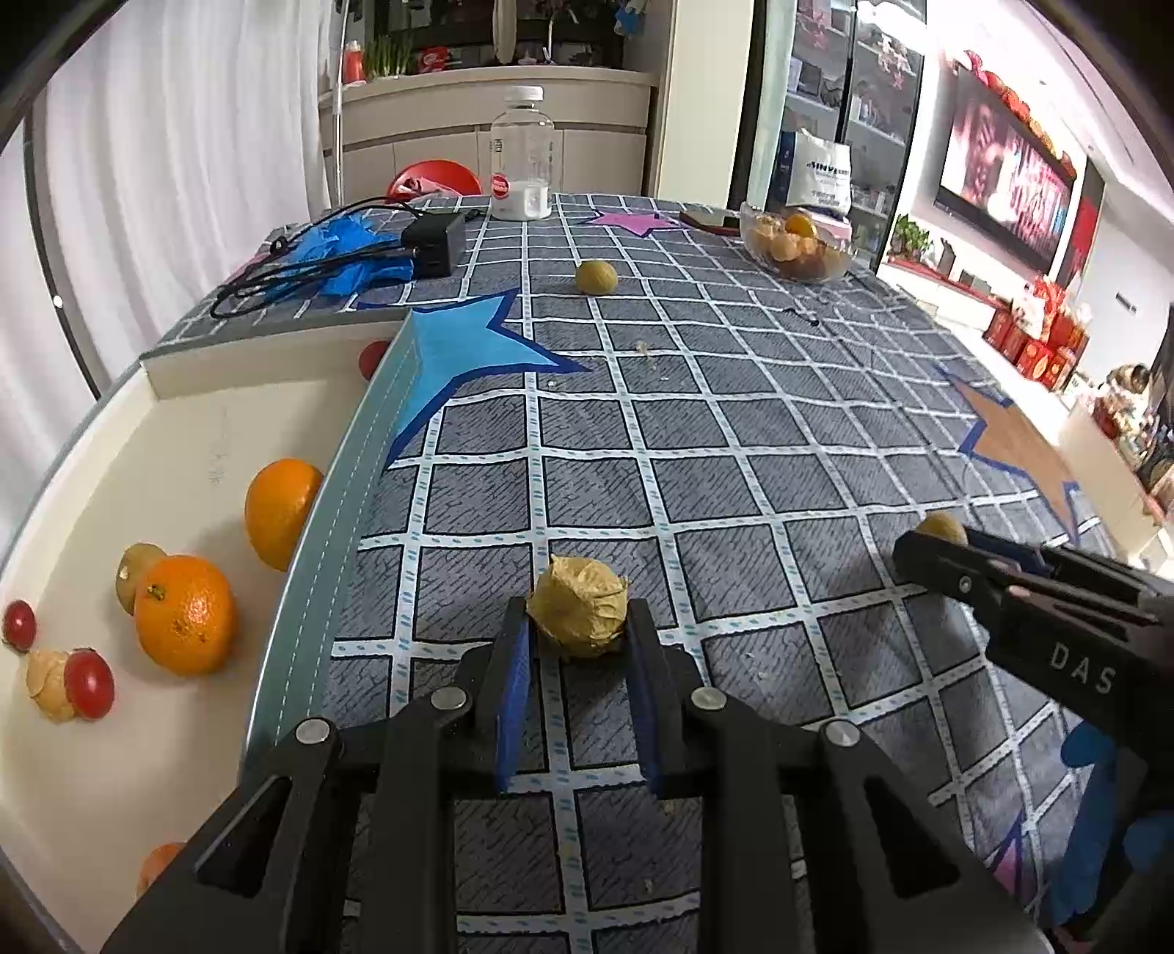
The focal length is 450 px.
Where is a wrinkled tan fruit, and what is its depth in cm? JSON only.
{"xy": [579, 605], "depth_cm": 10.6}
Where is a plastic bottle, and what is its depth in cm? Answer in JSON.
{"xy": [521, 166], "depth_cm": 37.5}
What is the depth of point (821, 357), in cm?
25.1
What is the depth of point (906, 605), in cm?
13.4
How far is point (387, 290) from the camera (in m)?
0.283
